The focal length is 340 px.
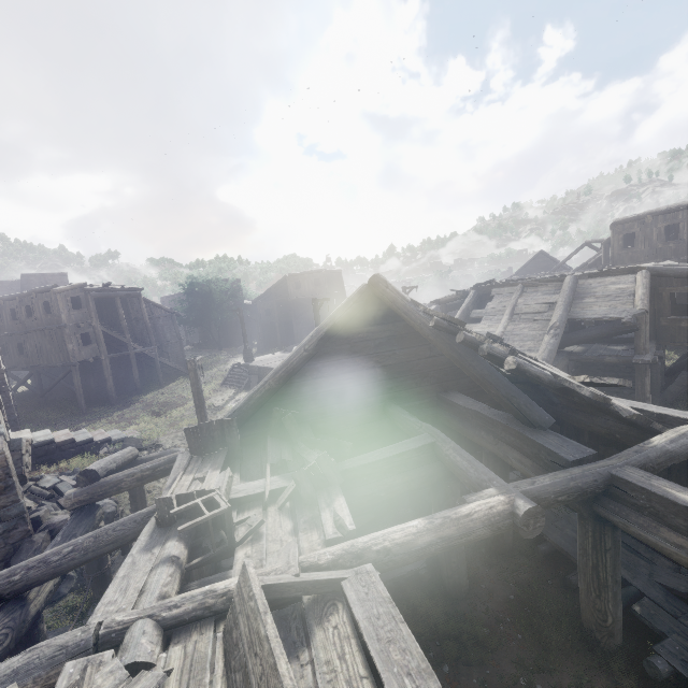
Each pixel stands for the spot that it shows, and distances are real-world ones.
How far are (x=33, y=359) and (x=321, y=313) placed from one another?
1125 inches

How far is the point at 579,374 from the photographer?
616 inches

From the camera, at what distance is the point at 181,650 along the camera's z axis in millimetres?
3131

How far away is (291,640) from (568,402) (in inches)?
311

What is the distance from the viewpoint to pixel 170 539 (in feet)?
14.8

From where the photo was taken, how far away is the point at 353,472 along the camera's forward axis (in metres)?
5.91

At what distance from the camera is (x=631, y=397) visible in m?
14.8

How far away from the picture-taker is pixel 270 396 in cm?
786

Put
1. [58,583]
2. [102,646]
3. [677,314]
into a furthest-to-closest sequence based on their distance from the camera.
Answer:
[677,314], [58,583], [102,646]

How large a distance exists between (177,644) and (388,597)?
202 centimetres

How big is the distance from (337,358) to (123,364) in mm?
30493

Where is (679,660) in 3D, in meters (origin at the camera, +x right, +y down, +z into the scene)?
(4.94, 4.65, 5.05)

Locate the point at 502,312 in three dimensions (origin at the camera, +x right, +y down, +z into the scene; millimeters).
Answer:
(7418, -1484, 16094)

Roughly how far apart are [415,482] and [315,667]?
3.72m

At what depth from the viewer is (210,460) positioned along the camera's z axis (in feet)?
21.9

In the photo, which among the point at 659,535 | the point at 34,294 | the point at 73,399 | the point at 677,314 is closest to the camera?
the point at 659,535

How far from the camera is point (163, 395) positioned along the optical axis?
28312mm

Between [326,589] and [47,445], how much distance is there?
63.1 feet

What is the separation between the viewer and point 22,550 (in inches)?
345

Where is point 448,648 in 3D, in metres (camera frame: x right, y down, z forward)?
(1.79, 5.20, 5.88)

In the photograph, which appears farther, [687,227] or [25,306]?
[25,306]

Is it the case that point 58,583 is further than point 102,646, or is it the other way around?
point 58,583

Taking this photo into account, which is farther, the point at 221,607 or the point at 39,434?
the point at 39,434
